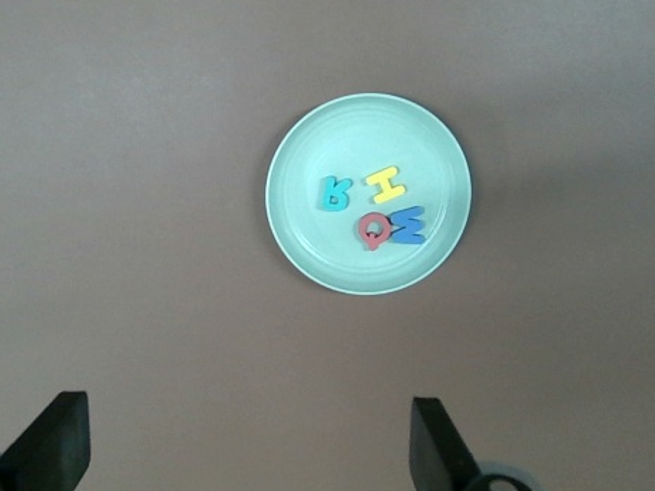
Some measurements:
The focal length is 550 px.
The depth of the point at (538, 298) is 23.5 in.
In this image, the depth of the point at (379, 188) is roughly 21.9 in.
The point at (251, 415) and the point at (390, 119) differ in depth, and the closer of them is the point at (390, 119).
From the point at (390, 119) to the point at (297, 247) it is 6.3 in.
The distance from the camera to the point at (195, 148) comes out to 21.5 in.
The distance from the camera to the point at (527, 38) comes out to 21.0 in.
